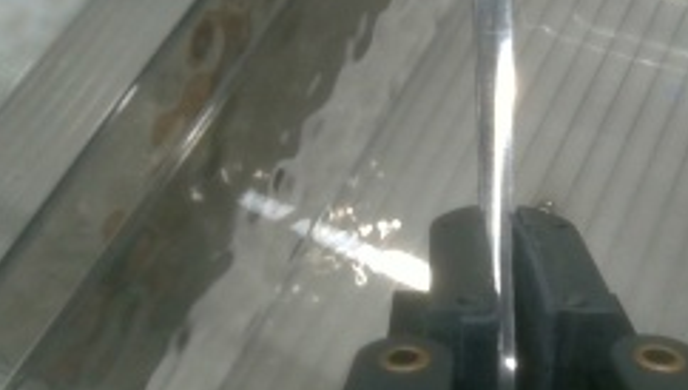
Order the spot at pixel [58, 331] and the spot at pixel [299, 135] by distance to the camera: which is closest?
the spot at pixel [58, 331]
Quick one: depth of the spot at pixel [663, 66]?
about 21.6 centimeters
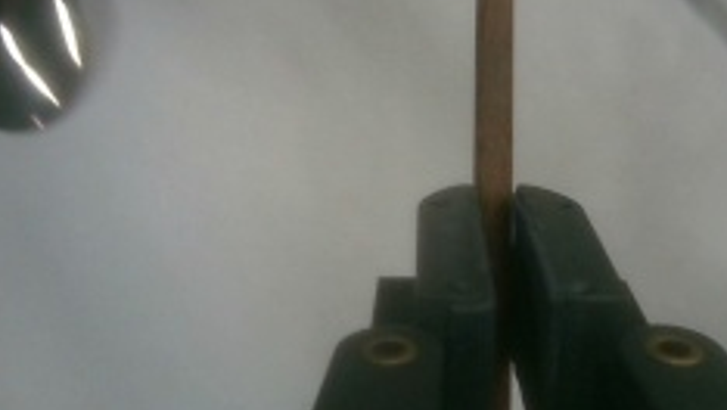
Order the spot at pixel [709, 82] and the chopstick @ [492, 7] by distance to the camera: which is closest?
the chopstick @ [492, 7]
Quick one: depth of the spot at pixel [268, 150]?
about 18.6 centimeters
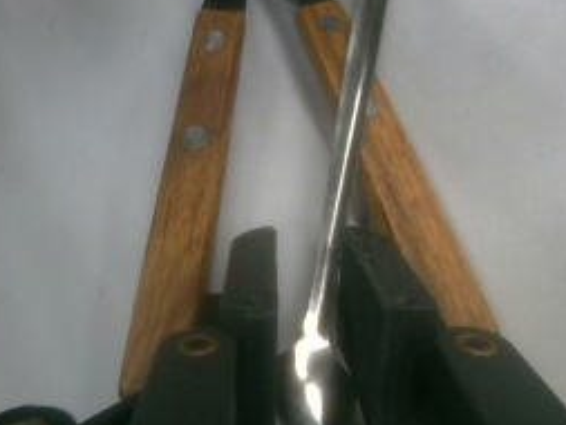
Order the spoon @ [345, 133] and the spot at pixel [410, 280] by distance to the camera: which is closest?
the spot at pixel [410, 280]
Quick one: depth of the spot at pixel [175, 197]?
about 11.2 centimeters
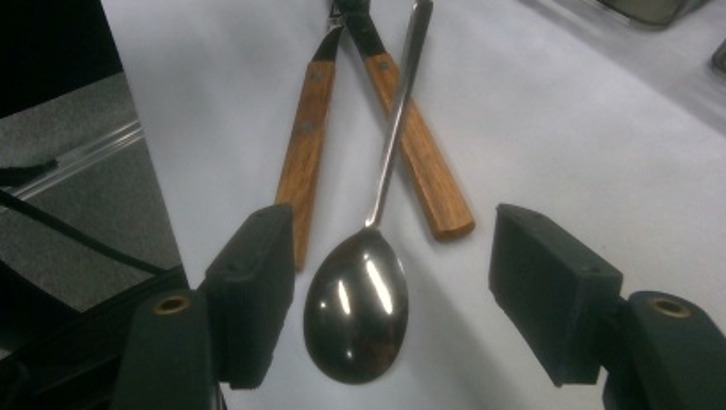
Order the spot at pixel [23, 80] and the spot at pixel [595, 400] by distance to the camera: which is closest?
the spot at pixel [595, 400]
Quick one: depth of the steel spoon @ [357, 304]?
about 11.7 centimeters
